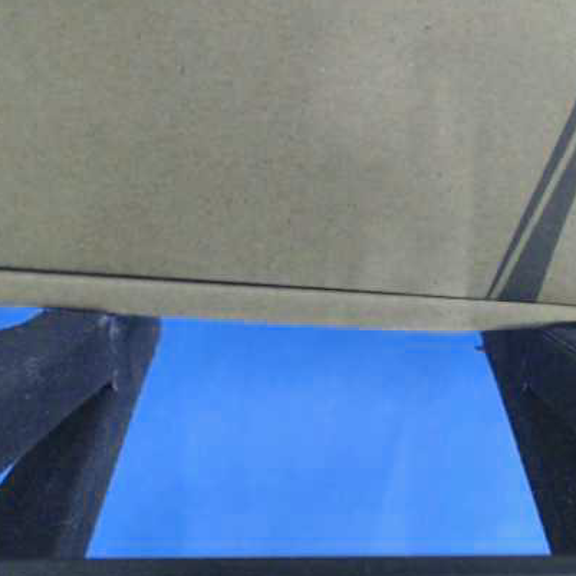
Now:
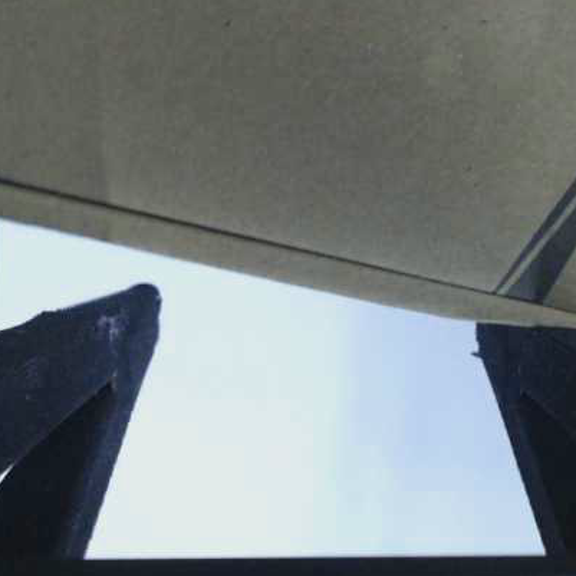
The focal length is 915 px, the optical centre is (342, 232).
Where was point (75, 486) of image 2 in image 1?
on the gripper
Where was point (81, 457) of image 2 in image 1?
on the gripper
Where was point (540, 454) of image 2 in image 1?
on the gripper
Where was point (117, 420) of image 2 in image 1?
on the gripper
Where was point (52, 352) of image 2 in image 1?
on the gripper
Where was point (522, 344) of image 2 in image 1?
on the gripper
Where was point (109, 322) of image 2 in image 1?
on the gripper
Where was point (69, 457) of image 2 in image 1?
on the gripper
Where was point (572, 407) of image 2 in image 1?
on the gripper
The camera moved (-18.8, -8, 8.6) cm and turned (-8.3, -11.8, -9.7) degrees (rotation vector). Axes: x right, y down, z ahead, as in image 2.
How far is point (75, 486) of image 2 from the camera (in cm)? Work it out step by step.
In image 1: it moves with the camera, so can't triangulate
Estimated depth ≈ 12.9 cm
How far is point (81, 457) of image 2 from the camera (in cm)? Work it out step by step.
In image 1: it moves with the camera, so can't triangulate
Estimated depth ≈ 13.2 cm
